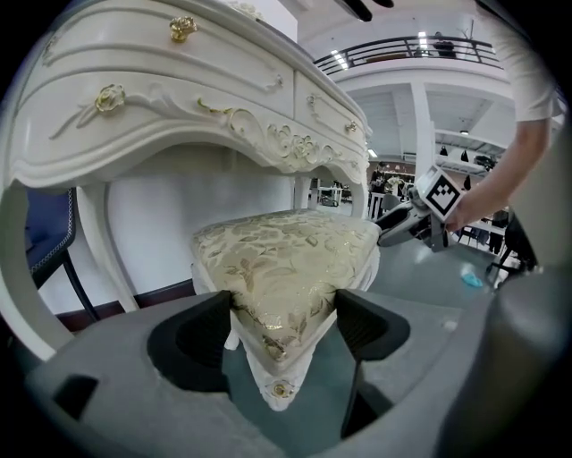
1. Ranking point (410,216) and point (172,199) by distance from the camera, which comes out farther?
Point (172,199)
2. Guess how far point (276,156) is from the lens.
18.9 cm
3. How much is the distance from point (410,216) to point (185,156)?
65.8 cm
